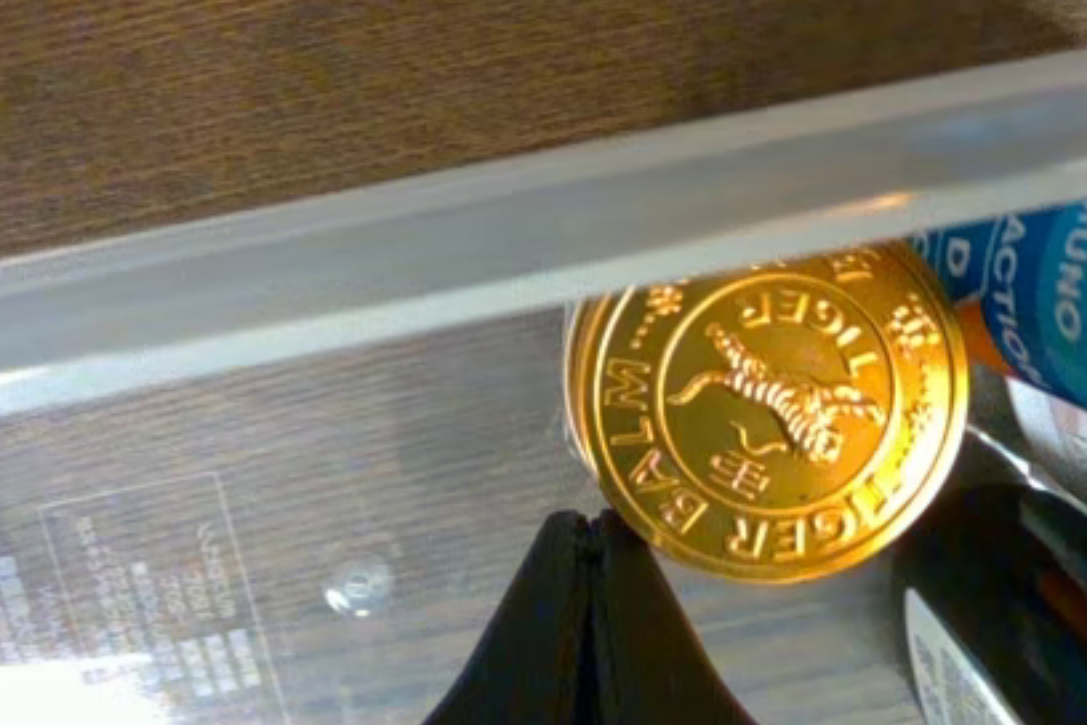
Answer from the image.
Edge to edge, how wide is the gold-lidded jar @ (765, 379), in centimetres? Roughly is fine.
Best guess: 4 cm.

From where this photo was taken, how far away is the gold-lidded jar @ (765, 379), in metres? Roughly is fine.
About 0.09 m from the camera.

